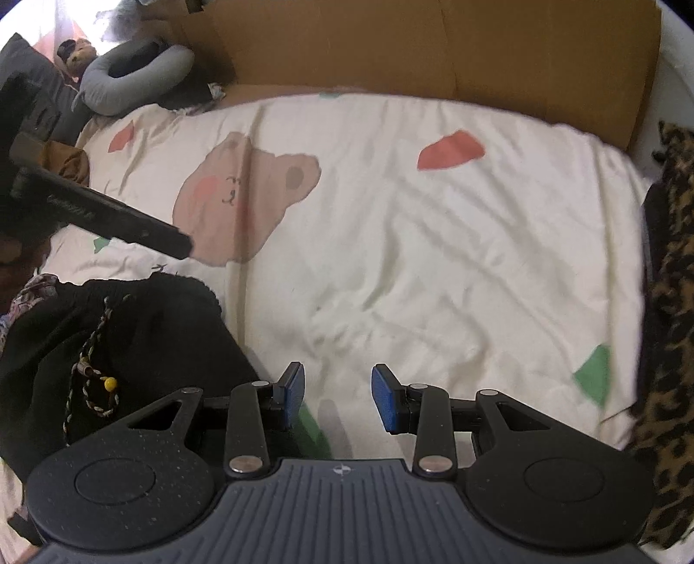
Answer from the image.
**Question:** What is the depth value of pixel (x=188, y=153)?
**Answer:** I'd say 408 mm.

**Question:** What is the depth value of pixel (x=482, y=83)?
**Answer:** I'd say 303 mm.

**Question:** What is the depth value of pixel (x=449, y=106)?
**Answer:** I'd say 328 mm.

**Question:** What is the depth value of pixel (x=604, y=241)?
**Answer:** I'd say 185 mm.

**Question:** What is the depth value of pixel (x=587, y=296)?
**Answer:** I'd say 179 mm.

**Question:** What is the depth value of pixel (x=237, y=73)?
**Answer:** I'd say 573 mm.

